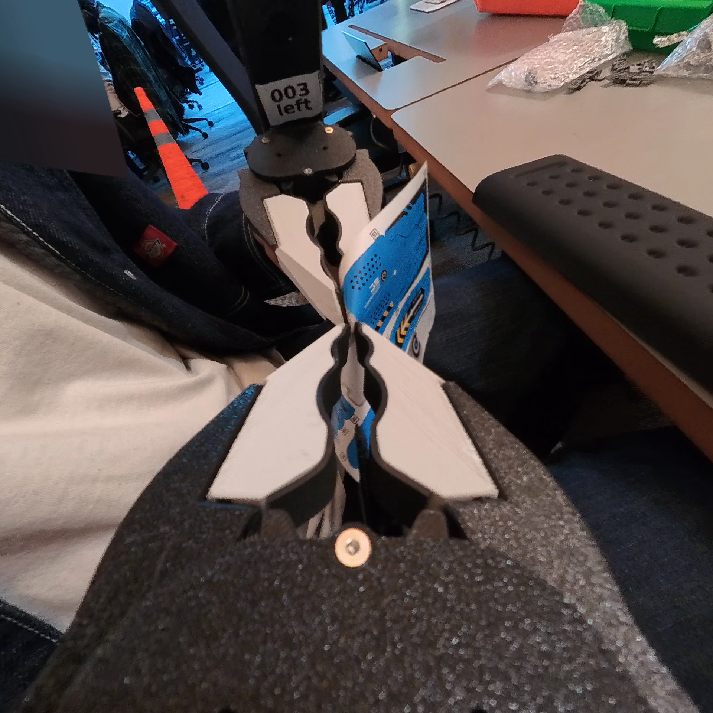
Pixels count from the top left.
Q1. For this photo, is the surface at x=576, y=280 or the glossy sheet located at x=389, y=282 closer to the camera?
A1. The closer one is the glossy sheet located at x=389, y=282.

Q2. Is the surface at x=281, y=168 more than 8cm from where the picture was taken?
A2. yes

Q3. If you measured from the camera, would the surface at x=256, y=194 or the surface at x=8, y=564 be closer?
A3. The surface at x=8, y=564 is in front.

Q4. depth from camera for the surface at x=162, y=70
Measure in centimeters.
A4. Its depth is about 310.0cm.

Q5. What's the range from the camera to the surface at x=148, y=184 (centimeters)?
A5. 292.2cm or so.

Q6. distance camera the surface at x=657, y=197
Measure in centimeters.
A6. It's 24.0cm away.

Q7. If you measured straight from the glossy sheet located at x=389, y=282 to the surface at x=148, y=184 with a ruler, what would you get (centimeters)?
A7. roughly 381.4cm

